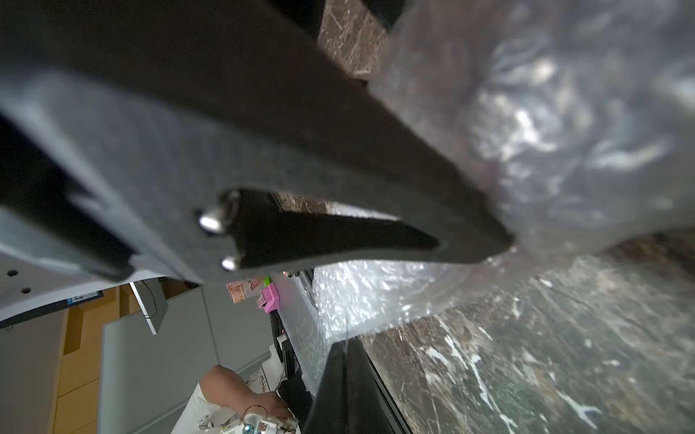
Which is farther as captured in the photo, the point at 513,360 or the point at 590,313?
the point at 513,360

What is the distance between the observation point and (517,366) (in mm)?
122

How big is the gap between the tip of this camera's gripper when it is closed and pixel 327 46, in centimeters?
19.3

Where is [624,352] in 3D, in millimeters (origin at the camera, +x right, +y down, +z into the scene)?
(98, 45, 86)

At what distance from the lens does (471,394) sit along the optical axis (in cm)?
15.6

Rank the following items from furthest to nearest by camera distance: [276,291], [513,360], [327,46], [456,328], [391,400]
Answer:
[276,291]
[391,400]
[327,46]
[456,328]
[513,360]

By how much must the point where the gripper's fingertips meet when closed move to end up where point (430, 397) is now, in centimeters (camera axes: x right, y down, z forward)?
(6.8, 8.7, 10.2)

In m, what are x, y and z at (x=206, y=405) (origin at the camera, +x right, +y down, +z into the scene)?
(-0.442, 0.560, 0.768)

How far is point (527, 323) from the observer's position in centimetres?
11.2

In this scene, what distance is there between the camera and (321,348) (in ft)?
1.444

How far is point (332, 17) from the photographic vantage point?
0.171 m

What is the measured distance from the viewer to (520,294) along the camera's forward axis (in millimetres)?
111

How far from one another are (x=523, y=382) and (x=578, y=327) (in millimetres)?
46

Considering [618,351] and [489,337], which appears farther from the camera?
[489,337]

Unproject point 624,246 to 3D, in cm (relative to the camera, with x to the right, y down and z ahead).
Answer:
(9.0, 0.9, 7.8)

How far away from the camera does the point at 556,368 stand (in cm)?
10.6

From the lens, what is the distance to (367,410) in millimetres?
62

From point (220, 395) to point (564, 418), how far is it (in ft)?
3.009

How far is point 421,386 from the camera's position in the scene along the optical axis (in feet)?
0.665

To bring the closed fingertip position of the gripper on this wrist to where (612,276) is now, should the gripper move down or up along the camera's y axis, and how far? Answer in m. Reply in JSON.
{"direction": "up", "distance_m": 0.031}

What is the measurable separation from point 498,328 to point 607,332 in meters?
0.044

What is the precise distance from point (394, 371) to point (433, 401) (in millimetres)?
50

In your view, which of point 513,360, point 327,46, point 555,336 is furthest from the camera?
point 327,46

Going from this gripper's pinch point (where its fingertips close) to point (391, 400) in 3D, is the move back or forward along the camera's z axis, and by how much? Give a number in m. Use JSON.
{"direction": "forward", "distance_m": 0.169}

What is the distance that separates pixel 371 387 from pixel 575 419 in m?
0.106

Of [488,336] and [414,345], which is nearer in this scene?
[488,336]

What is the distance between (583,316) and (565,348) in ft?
0.058
